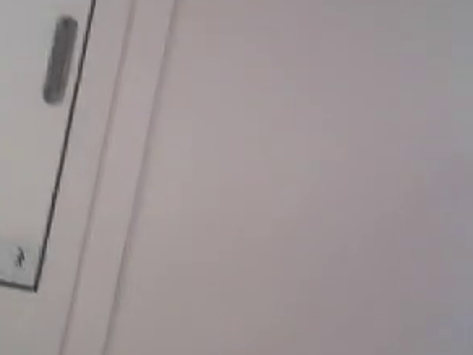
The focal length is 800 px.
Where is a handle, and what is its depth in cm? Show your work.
Location: (65, 39)
Edges: (51, 104), (69, 17)
Apparent size = sqrt((69 - 51)**2 + (104 - 17)**2) = 89 px
Actual size ~ 12.3 cm
Distance from the camera = focal length * actual size / apparent size = 800 * 12.3 / 89 = 110.6 cm
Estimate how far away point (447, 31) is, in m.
1.075
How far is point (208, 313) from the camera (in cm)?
108.0
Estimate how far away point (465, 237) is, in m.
1.061
